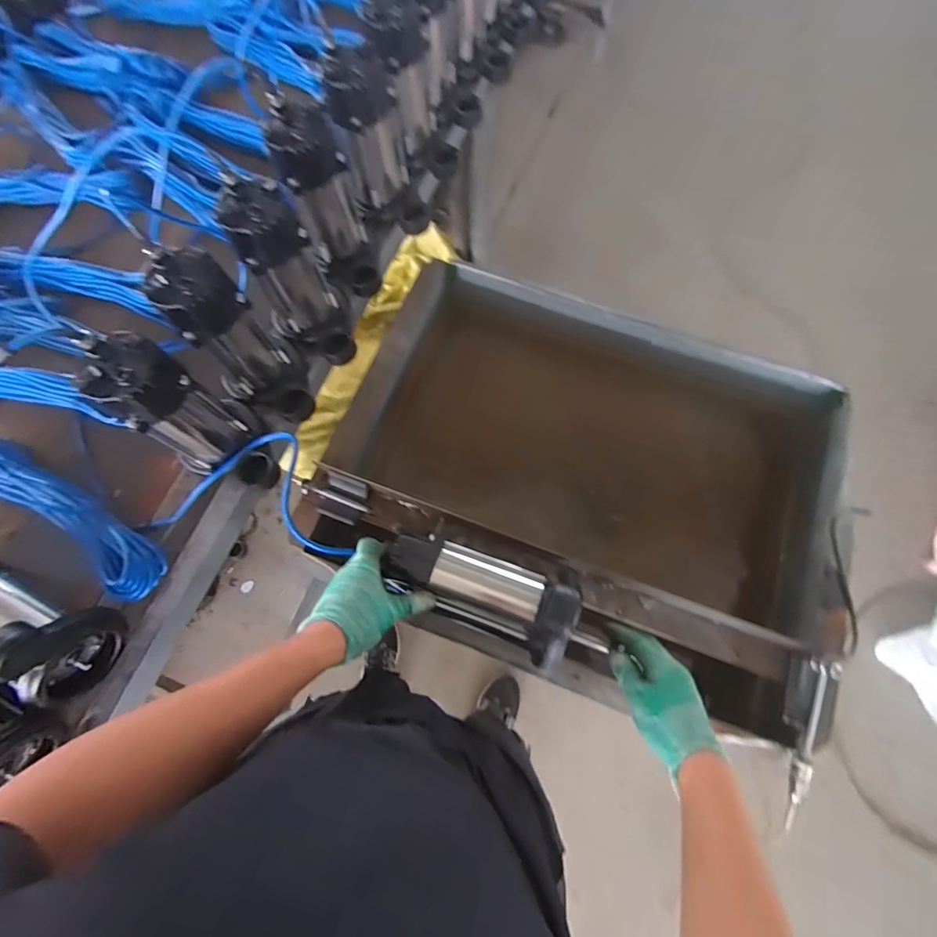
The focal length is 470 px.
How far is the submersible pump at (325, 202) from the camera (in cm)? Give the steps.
Edge pixels: (276, 91), (368, 298)
Real span ≈ 34.7 cm
Span in the image = √((368 - 276)² + (298 - 91)²) = 227 px
Distance from the camera = focal length × real span / span in the image = 470 × 34.7 / 227 = 71.8 cm
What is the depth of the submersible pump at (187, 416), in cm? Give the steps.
Edge pixels: (81, 342), (277, 467)
Real span ≈ 29.8 cm
Span in the image = √((277 - 81)² + (467 - 342)²) = 232 px
Distance from the camera = focal length × real span / span in the image = 470 × 29.8 / 232 = 60.4 cm
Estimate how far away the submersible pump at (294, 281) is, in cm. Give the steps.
Edge pixels: (234, 176), (340, 363)
Real span ≈ 30.4 cm
Span in the image = √((340 - 234)² + (363 - 176)²) = 215 px
Distance from the camera = focal length × real span / span in the image = 470 × 30.4 / 215 = 66.5 cm
